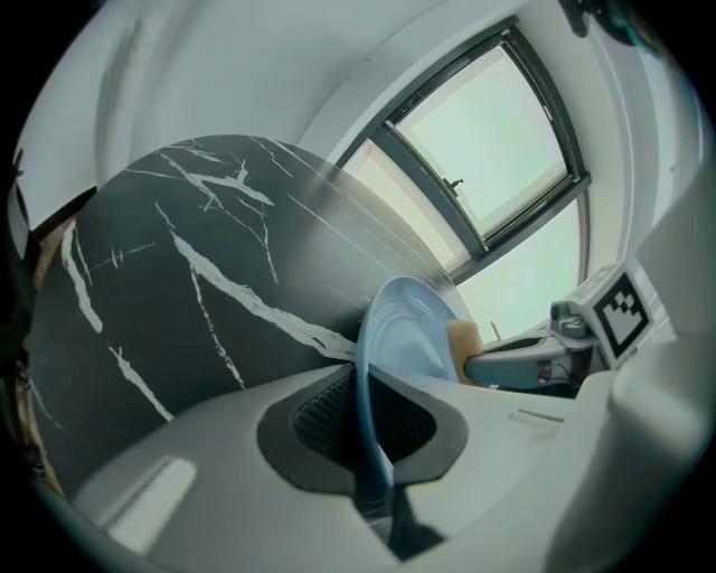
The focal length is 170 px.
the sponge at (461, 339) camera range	0.16 metres
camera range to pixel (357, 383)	0.10 metres
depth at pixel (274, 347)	0.09 metres
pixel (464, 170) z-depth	0.66 metres
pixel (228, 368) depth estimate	0.07 metres
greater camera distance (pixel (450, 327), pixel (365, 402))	pixel (450, 327)
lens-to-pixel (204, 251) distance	0.09 metres
